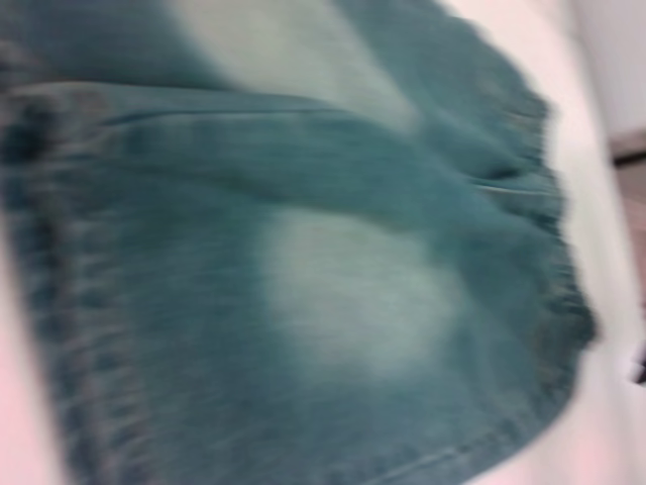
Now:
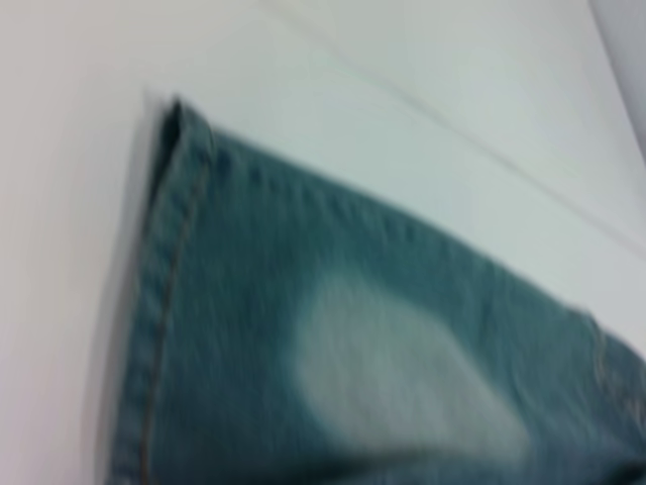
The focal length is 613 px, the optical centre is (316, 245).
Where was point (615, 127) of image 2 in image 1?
out of view
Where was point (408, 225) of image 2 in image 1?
out of view
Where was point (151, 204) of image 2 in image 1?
out of view
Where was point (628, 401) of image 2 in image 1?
[508, 117]
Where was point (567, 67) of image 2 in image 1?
out of view
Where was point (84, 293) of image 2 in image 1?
out of view
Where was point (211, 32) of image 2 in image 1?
out of view
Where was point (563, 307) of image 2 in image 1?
[456, 19]
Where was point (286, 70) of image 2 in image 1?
out of view
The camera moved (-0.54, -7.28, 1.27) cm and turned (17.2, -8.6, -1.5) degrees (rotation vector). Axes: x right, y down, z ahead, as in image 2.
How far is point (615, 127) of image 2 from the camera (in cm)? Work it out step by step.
In image 1: out of view, so can't triangulate
Depth ≈ 85.3 cm
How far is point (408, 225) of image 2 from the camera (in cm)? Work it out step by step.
In image 1: out of view, so can't triangulate
Depth ≈ 37.6 cm
